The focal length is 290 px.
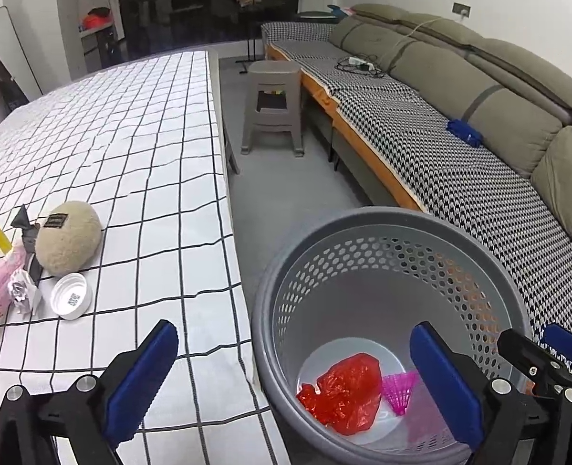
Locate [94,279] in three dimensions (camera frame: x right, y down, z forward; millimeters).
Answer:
(-165, 39, 211)

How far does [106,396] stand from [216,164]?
288 mm

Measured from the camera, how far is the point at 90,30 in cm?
189.9

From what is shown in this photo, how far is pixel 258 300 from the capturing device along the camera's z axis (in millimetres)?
233

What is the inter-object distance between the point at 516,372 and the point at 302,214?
1194 millimetres

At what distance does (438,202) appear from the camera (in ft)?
2.47

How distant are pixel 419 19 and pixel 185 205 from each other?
210.8 centimetres

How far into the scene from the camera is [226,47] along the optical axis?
10.107 ft

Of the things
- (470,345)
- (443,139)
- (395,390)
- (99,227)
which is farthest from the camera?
(443,139)

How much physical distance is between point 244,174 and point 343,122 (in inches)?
24.24

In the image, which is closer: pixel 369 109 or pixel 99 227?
pixel 99 227

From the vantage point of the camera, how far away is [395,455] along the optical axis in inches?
5.63

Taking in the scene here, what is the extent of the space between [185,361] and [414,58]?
1.88 metres

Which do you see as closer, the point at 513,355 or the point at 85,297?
the point at 513,355

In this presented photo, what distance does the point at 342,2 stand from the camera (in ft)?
8.95

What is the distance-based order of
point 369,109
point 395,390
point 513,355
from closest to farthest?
1. point 513,355
2. point 395,390
3. point 369,109

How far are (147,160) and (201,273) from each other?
20.0 centimetres

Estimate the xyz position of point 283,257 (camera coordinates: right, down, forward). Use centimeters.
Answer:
(-0.3, 2.2, 26.2)

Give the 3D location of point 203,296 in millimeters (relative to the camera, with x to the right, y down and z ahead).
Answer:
(-60, 46, 203)

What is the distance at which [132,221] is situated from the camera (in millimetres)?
259

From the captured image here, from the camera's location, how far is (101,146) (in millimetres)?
367

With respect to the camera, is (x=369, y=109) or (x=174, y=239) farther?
(x=369, y=109)

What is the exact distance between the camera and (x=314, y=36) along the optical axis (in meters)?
2.34
